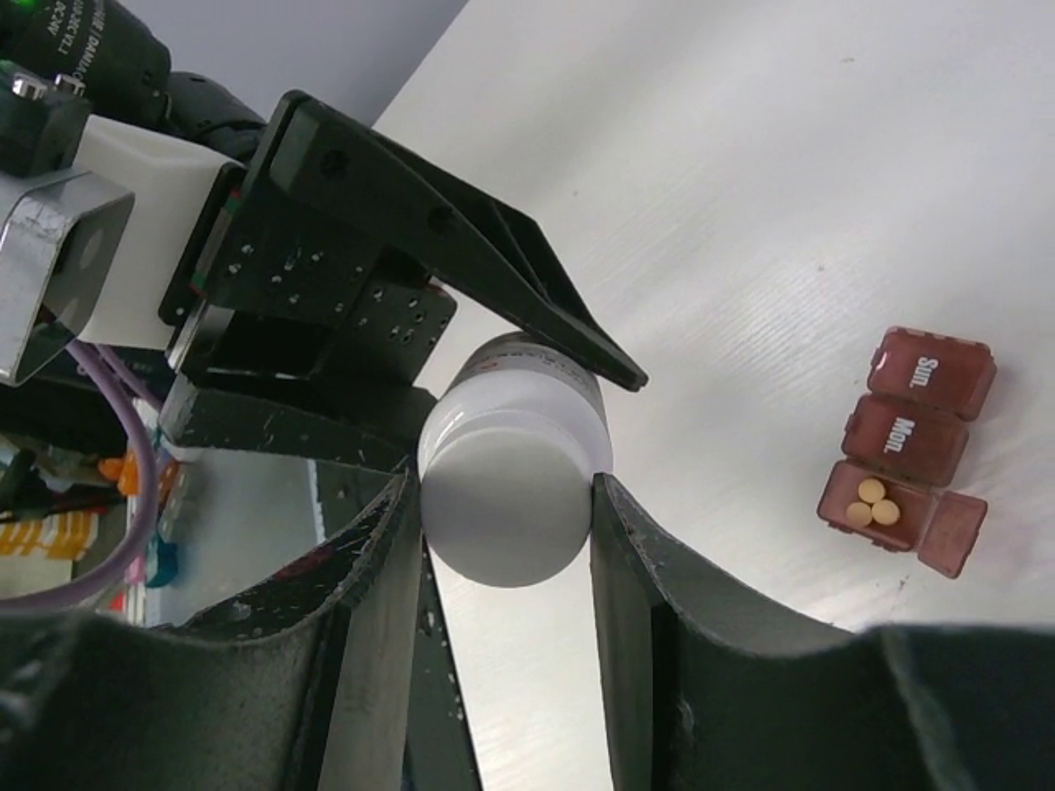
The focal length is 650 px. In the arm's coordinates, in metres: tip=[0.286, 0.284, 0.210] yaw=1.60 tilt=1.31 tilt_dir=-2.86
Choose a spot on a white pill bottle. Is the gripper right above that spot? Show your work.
White pill bottle: at (515, 445)
Spot straight below the gripper: (511, 488)
Error right in the picture ≈ 0.010 m
Error up in the picture ≈ 0.006 m
Picture right, in the arm's axes = (cos(yaw), sin(yaw)) = (cos(1.60), sin(1.60)) = (-0.029, 1.000)
Picture up, in the arm's axes = (-sin(yaw), cos(yaw)) = (-1.000, -0.029)
Move = error right * picture right + error up * picture up = 0.010 * (-0.029, 1.000) + 0.006 * (-1.000, -0.029) = (-0.006, 0.010) m
New position = tip + move = (0.286, 0.284) + (-0.006, 0.010) = (0.280, 0.294) m
Distance to move = sqrt((-0.006)^2 + 0.010^2) = 0.012 m
Lined up (within 0.02 m)? 0.012 < 0.02, so yes
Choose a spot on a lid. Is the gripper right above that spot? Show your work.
Lid: at (947, 544)
Spot straight below the gripper: (511, 488)
Error right in the picture ≈ 0.062 m
Error up in the picture ≈ -0.004 m
Picture right, in the arm's axes = (cos(yaw), sin(yaw)) = (cos(1.60), sin(1.60)) = (-0.029, 1.000)
Picture up, in the arm's axes = (-sin(yaw), cos(yaw)) = (-1.000, -0.029)
Move = error right * picture right + error up * picture up = 0.062 * (-0.029, 1.000) + (-0.004) * (-1.000, -0.029) = (0.002, 0.062) m
New position = tip + move = (0.286, 0.284) + (0.002, 0.062) = (0.288, 0.346) m
Distance to move = sqrt(0.002^2 + 0.062^2) = 0.062 m
Lined up (within 0.02 m)? 0.062 >= 0.02, so no
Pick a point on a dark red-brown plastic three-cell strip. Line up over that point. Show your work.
Dark red-brown plastic three-cell strip: at (928, 383)
Spot straight below the gripper: (511, 488)
Error right in the picture ≈ 0.065 m
Error up in the picture ≈ 0.060 m
Picture right, in the arm's axes = (cos(yaw), sin(yaw)) = (cos(1.60), sin(1.60)) = (-0.029, 1.000)
Picture up, in the arm's axes = (-sin(yaw), cos(yaw)) = (-1.000, -0.029)
Move = error right * picture right + error up * picture up = 0.065 * (-0.029, 1.000) + 0.060 * (-1.000, -0.029) = (-0.062, 0.063) m
New position = tip + move = (0.286, 0.284) + (-0.062, 0.063) = (0.224, 0.347) m
Distance to move = sqrt((-0.062)^2 + 0.063^2) = 0.088 m
Lined up before moving (within 0.02 m)? 0.088 >= 0.02, so no
